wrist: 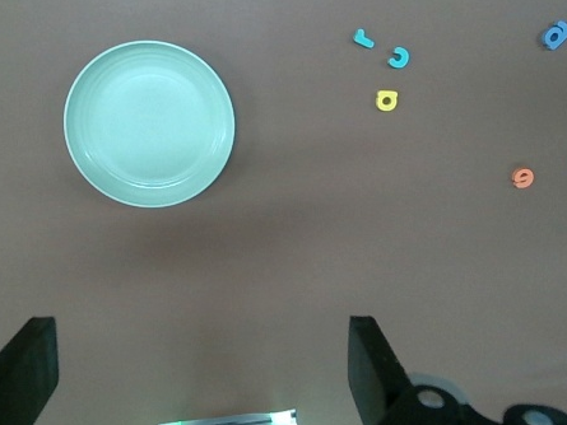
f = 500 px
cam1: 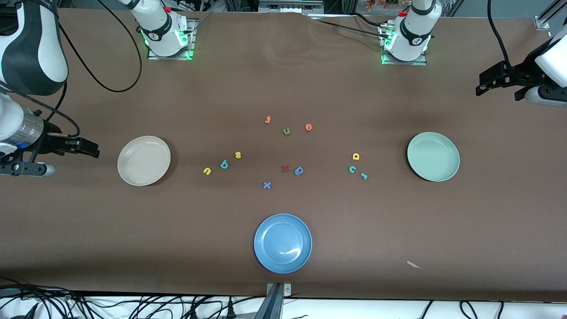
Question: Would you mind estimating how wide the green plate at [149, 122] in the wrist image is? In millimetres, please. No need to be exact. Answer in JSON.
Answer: {"result_mm": 199}

